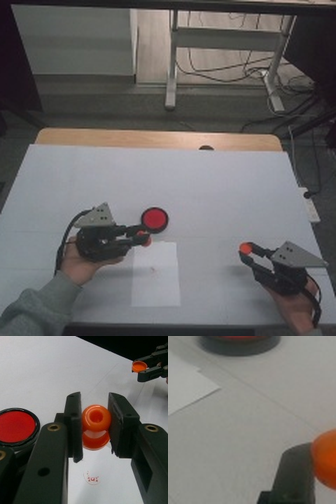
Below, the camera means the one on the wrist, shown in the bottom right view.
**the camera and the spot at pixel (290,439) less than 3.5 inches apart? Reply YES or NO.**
NO

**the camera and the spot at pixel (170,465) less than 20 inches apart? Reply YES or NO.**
YES

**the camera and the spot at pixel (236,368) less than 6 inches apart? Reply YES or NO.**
NO

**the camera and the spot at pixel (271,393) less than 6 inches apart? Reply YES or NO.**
NO

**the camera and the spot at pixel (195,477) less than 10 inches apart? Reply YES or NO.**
YES

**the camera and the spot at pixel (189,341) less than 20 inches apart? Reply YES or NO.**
YES

